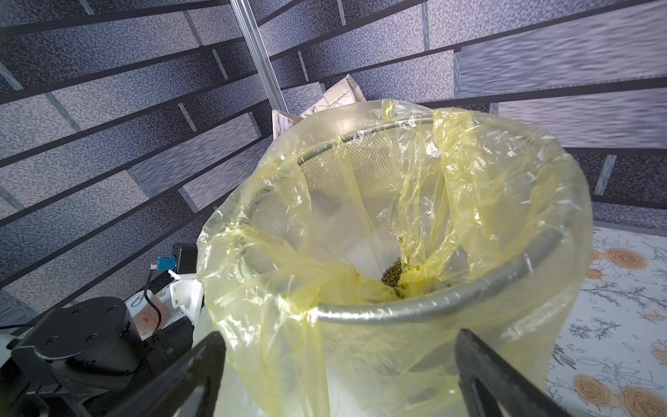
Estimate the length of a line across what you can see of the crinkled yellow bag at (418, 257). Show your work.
Physical size ≈ 21.1 cm
Opposite edges: (198, 259), (589, 256)
Size in the image = √((589 - 198)² + (259 - 256)²) = 391 px
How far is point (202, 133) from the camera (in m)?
0.668
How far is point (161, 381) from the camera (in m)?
0.068
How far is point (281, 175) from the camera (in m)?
0.241
